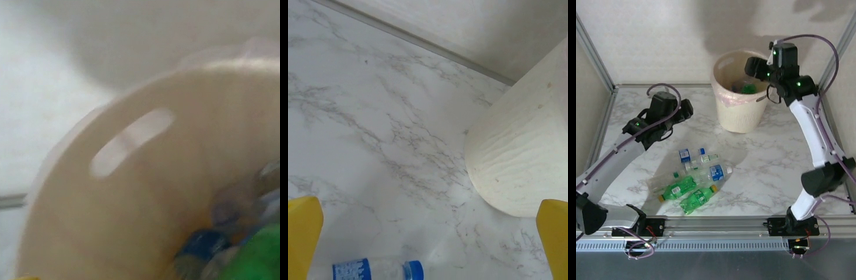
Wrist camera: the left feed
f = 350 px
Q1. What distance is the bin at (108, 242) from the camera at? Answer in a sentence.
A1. From the lens, the bin at (108, 242) is about 0.324 m away.

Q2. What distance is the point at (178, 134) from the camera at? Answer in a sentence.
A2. From the lens, the point at (178, 134) is about 0.331 m away.

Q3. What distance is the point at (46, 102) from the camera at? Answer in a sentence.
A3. From the lens, the point at (46, 102) is about 0.510 m away.

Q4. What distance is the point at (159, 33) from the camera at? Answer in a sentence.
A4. From the lens, the point at (159, 33) is about 0.387 m away.

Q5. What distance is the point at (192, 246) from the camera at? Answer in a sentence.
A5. From the lens, the point at (192, 246) is about 0.382 m away.

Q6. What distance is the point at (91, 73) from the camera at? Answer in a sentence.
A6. From the lens, the point at (91, 73) is about 0.449 m away.

